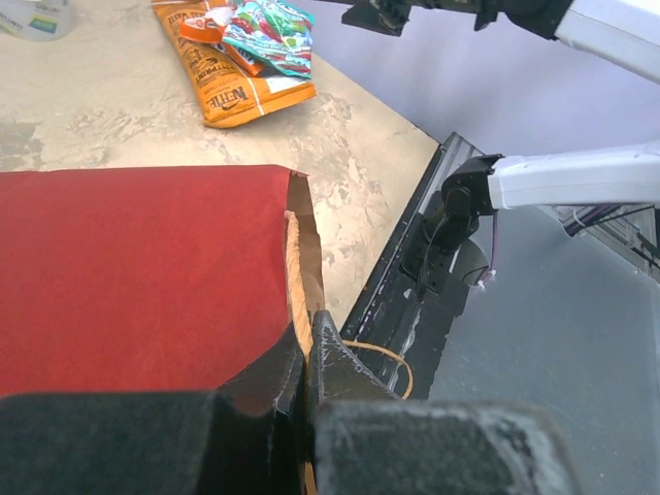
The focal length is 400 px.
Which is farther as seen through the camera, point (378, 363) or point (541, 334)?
point (541, 334)

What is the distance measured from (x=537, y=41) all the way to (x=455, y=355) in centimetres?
52.1

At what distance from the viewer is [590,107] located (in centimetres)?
67.7

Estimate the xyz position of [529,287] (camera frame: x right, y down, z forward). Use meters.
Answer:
(0.324, 0.060, 0.665)

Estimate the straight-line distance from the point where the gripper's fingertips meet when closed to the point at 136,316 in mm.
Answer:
69

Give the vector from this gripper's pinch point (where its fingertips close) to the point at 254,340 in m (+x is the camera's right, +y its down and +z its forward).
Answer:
(-0.021, 0.007, -0.004)

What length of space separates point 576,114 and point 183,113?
652mm

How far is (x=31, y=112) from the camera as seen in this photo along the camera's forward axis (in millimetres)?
467

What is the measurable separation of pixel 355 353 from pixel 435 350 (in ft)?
0.38

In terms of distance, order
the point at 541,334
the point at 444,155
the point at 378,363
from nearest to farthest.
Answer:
the point at 378,363 < the point at 541,334 < the point at 444,155

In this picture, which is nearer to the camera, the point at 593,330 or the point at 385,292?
the point at 385,292

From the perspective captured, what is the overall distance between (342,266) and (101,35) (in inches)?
19.06

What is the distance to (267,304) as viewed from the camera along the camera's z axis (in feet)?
0.49

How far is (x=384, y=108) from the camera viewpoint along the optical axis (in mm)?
776

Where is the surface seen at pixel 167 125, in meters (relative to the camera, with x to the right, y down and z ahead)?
(-0.227, -0.170, 0.540)

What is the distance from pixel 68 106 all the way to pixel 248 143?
22.4cm

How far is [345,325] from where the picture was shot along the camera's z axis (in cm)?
49.6

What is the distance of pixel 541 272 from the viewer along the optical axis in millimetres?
699

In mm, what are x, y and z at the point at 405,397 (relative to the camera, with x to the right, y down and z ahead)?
(82, 170, 465)

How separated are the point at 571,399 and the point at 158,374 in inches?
24.31

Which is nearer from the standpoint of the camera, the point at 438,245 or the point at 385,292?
the point at 385,292

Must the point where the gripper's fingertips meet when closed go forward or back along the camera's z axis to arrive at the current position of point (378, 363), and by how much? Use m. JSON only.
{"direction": "forward", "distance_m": 0.333}

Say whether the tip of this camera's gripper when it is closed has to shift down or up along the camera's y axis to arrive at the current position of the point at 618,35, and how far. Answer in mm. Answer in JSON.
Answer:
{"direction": "up", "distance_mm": 224}

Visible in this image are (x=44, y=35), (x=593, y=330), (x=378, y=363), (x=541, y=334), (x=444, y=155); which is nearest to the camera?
(x=378, y=363)

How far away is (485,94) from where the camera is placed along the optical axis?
0.74 m

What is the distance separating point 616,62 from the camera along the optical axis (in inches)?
15.00

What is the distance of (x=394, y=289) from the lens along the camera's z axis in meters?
0.55
